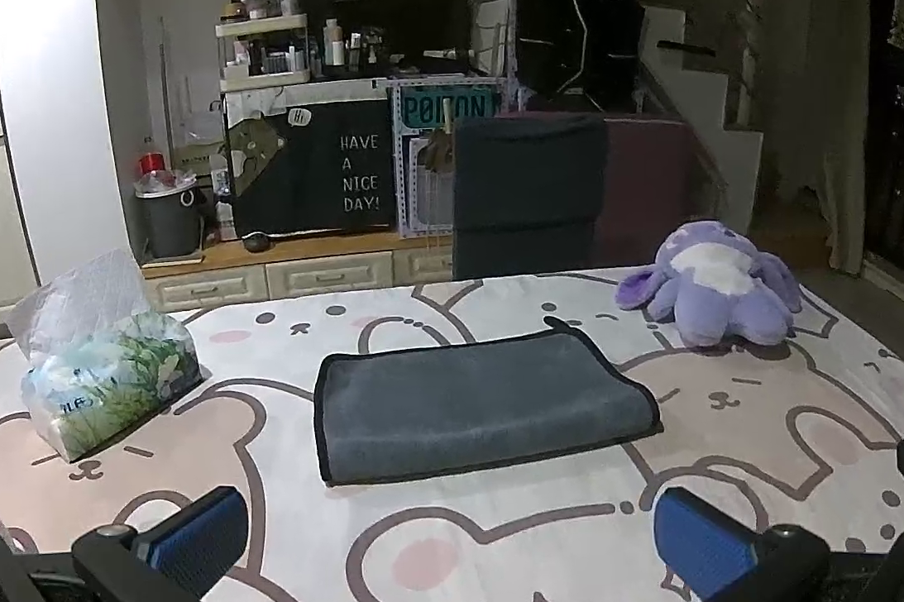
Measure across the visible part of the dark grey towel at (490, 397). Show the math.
True size ≈ 29.8 cm
Edges: (315, 427), (621, 375)
Size in the image = √((621 − 315)² + (427 − 375)²) = 310 px
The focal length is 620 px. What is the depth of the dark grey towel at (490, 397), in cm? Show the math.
Distance from the camera = focal length × true size / size in the image = 620 × 29.8 / 310 = 59.6 cm
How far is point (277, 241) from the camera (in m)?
2.295
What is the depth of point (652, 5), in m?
2.002
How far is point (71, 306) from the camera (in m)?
0.495
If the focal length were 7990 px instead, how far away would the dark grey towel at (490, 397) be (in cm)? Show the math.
Distance from the camera = focal length × true size / size in the image = 7990 × 29.8 / 310 = 768.1 cm
